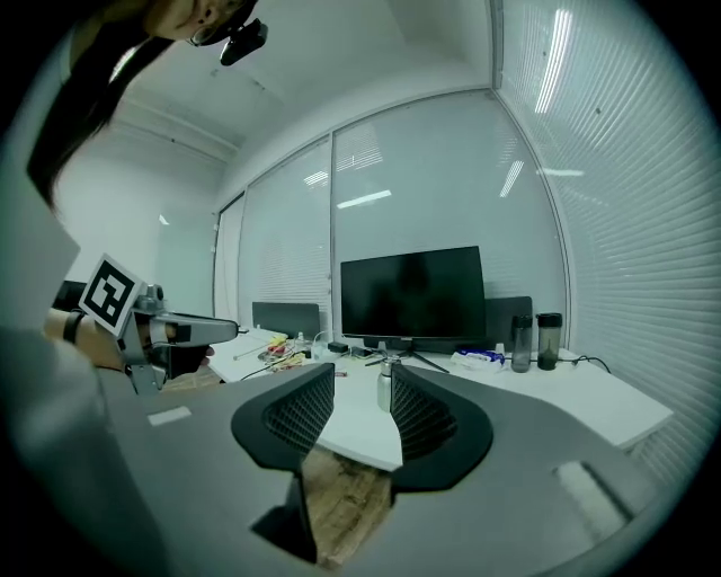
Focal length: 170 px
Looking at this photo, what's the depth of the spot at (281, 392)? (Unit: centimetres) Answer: 6.8
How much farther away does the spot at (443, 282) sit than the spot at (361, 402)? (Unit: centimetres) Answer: 21.3
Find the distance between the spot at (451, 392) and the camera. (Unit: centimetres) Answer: 6.5
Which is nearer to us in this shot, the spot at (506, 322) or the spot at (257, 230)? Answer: spot at (506, 322)
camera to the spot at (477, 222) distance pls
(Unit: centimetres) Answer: 68.4
